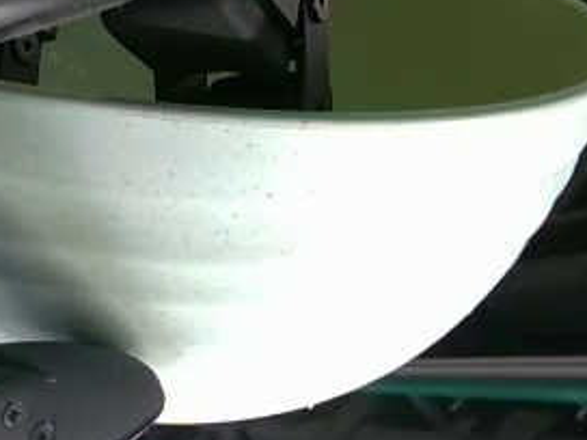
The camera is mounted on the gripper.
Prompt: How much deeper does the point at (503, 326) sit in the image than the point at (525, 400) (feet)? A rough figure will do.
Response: approx. 3 ft

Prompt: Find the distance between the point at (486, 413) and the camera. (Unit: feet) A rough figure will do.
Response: approx. 17 ft

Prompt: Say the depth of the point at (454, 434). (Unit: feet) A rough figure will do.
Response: approx. 17 ft

